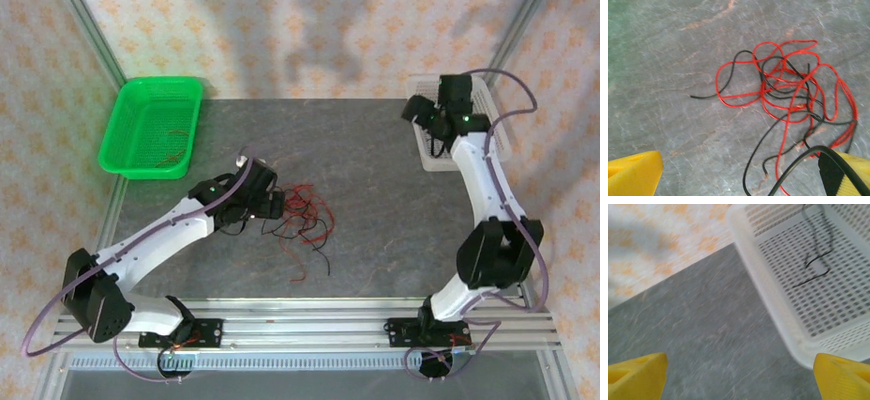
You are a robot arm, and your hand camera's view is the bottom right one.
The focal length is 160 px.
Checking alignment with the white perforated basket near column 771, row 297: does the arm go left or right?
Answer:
right
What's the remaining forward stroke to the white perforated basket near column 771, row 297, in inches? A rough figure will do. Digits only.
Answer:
6
